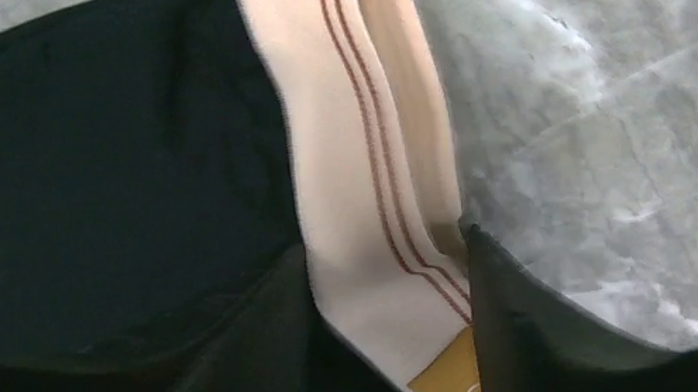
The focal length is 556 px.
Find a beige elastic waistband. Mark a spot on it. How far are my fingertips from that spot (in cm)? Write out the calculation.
Where the fingertips would meet: at (390, 242), depth ≈ 14.9 cm
Beige elastic waistband: at (357, 119), depth ≈ 12.3 cm
Forward = object depth - fingertip depth = 12.3 - 14.9 = -2.6 cm
Right of the fingertips ≈ -0.6 cm
Down from the fingertips ≈ -3.0 cm
Straight-line distance = sqrt(forward^2 + right^2 + down^2) = sqrt((-2.6)^2 + (-0.6)^2 + (-3.0)^2) = 4.0 cm
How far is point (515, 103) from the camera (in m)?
0.139
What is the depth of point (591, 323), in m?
0.085
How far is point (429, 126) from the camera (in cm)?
12.9
